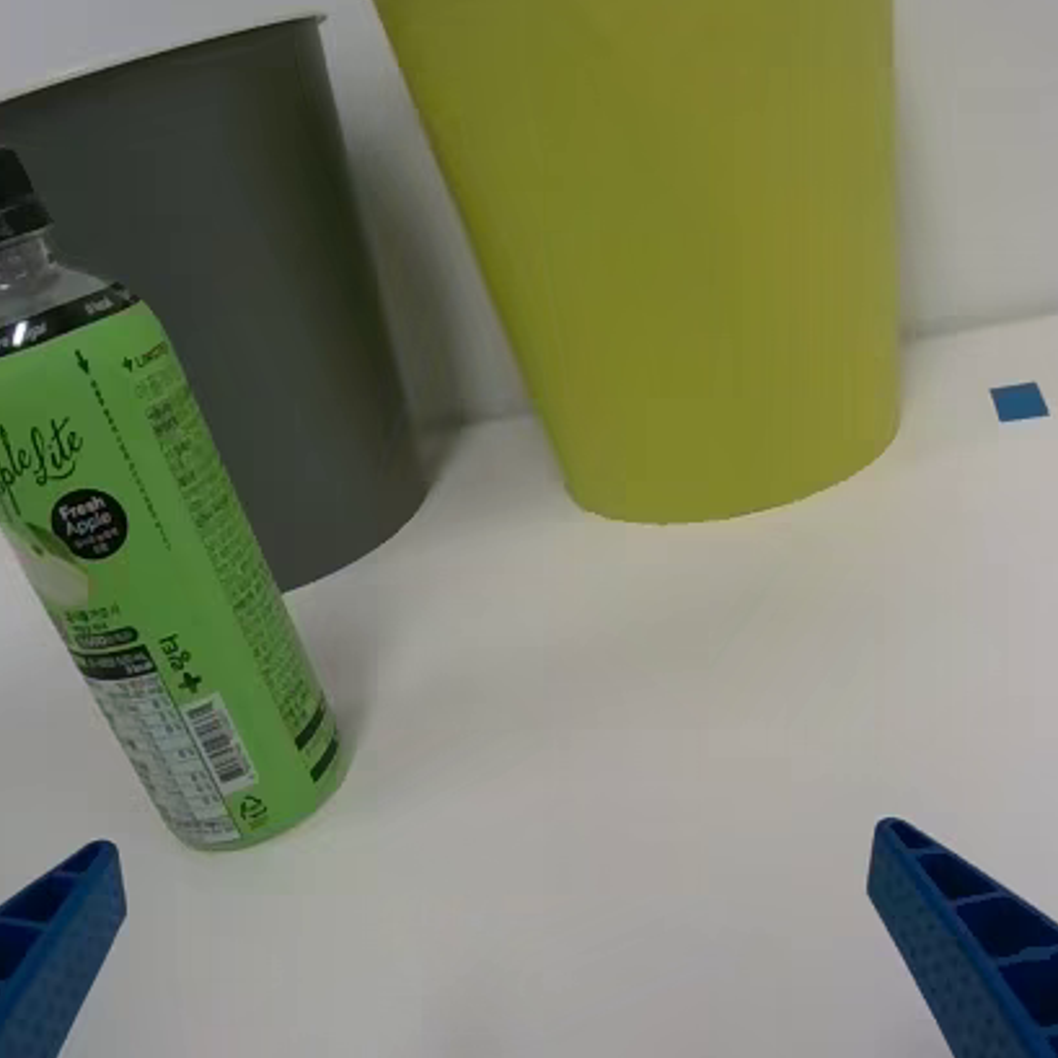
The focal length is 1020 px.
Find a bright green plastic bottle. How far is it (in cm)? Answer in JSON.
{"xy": [128, 552], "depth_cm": 26.8}
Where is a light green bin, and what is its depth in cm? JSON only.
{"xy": [686, 179], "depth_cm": 35.6}
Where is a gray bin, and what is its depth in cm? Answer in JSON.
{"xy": [221, 309], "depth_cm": 41.7}
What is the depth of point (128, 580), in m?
0.270
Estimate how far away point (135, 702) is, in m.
0.289
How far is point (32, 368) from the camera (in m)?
0.246
